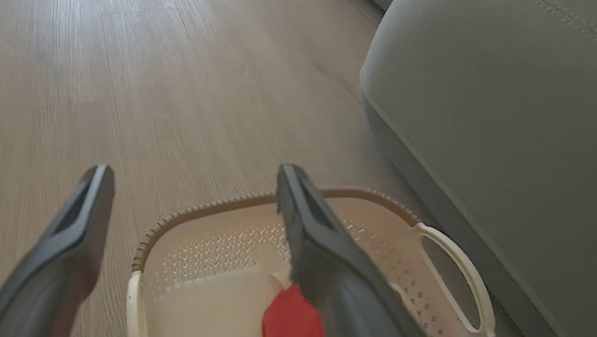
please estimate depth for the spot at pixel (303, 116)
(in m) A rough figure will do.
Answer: About 0.77 m
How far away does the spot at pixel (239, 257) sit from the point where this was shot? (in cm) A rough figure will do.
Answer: About 47 cm
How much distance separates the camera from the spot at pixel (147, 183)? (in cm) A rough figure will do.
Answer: About 60 cm
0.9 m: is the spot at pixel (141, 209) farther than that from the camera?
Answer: No
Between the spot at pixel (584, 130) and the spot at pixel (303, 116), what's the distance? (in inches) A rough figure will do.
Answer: About 17 in
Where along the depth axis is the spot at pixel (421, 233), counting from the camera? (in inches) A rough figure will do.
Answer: About 18 in
